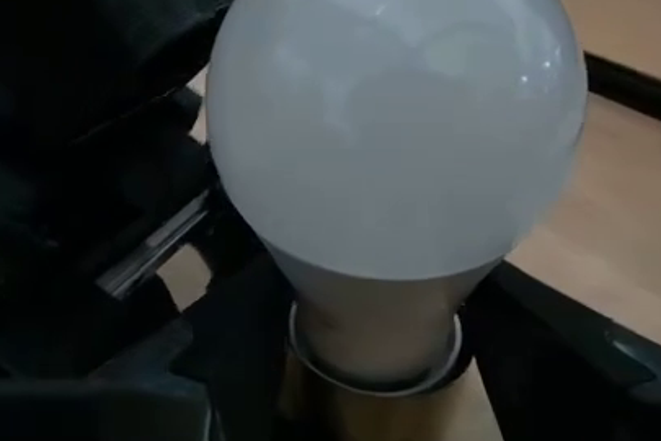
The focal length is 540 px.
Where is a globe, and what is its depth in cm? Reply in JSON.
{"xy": [397, 90], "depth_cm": 6.3}
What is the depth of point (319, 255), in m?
0.071
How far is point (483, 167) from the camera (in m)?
0.066
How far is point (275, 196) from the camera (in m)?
0.070
